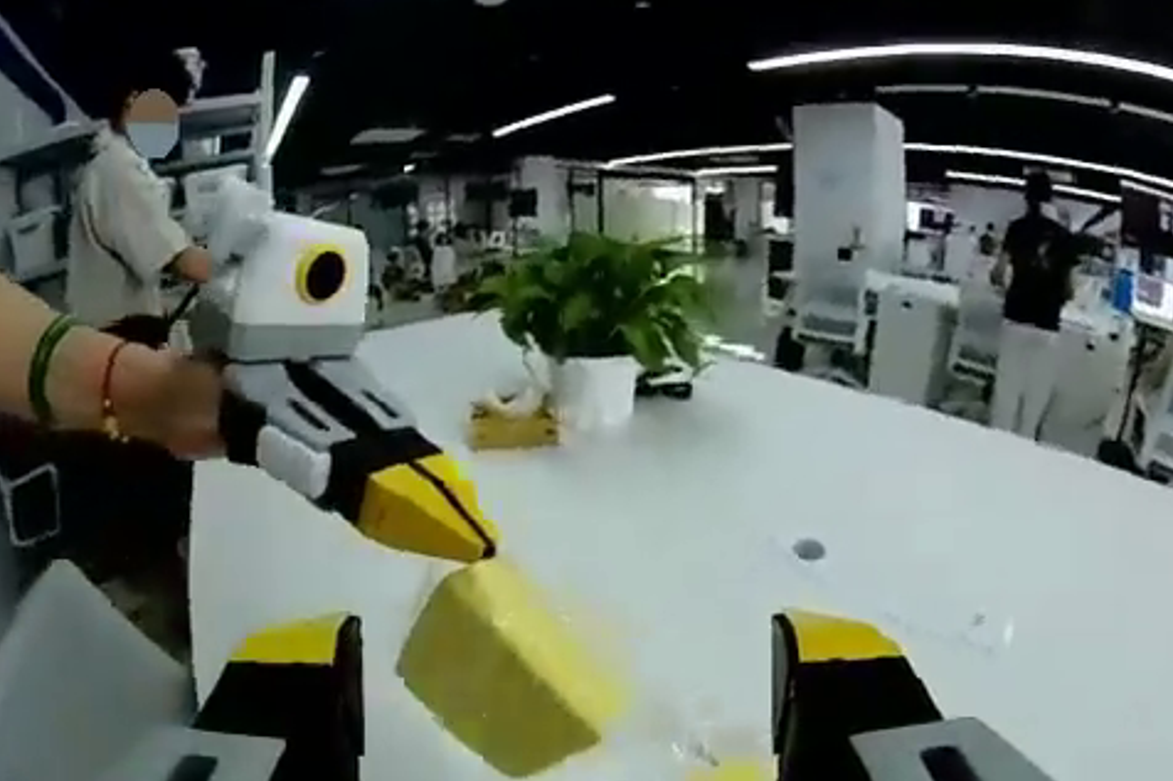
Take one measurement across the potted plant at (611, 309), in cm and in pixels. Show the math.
Physical span: about 29.1 cm
Edge pixels: (546, 356), (691, 254)
Span in the image = sqrt((691 - 546)^2 + (356 - 254)^2) = 177 px
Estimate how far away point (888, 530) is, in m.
0.519
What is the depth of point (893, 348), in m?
2.639
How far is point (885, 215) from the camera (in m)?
4.429
